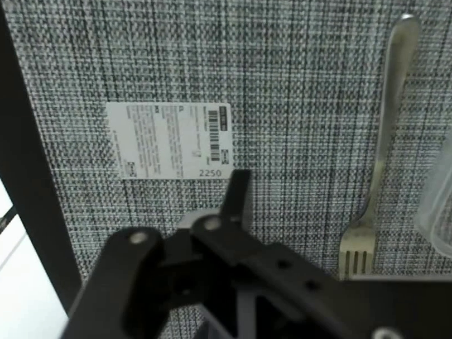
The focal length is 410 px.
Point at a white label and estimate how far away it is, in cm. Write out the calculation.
Location: (170, 141)
Edges: (111, 141), (233, 141)
Span in the image = 233 - 111 = 122 px
True span ~ 6.2 cm
Distance = focal length * true span / span in the image = 410 * 6.2 / 122 = 20.8 cm
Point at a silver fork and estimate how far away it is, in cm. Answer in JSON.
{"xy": [386, 109], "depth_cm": 20.4}
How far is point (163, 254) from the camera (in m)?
0.107
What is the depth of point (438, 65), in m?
0.199
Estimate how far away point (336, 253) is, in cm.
25.6
